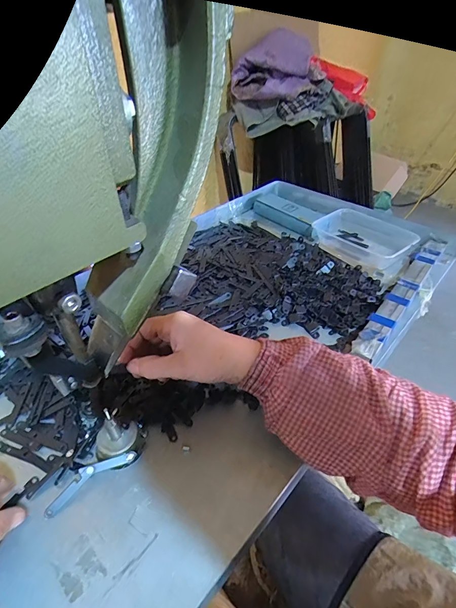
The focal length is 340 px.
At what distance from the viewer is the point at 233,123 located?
55.79 inches

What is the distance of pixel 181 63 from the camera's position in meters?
0.205

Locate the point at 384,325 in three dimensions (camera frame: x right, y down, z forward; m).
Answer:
(0.207, 0.028, 0.453)

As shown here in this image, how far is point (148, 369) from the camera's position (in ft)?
1.082

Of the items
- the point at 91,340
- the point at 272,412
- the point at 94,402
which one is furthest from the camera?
the point at 94,402

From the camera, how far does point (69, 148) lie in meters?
0.158

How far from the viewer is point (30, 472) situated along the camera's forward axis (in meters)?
0.334

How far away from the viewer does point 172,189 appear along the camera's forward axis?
223mm

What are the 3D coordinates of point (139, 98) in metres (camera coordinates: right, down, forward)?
(-0.052, -0.121, 0.203)

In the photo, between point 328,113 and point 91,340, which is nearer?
point 91,340

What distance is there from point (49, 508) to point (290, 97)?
139.2cm

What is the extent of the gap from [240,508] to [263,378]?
4.58 inches

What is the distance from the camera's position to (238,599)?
804 mm

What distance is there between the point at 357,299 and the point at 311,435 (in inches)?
9.96

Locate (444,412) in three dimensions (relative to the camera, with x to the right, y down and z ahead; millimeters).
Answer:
(197, 98, 313)

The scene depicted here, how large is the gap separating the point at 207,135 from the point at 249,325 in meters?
0.290

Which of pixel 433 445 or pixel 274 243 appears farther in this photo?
pixel 274 243

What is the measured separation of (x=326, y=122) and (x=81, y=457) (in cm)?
148.0

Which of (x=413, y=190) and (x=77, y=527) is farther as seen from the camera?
(x=413, y=190)

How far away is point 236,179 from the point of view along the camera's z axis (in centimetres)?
147.1

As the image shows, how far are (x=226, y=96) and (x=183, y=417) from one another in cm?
137.8

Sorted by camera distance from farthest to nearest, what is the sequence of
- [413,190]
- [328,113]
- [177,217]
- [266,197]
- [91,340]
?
[413,190], [328,113], [266,197], [91,340], [177,217]

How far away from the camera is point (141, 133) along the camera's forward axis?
0.696 ft
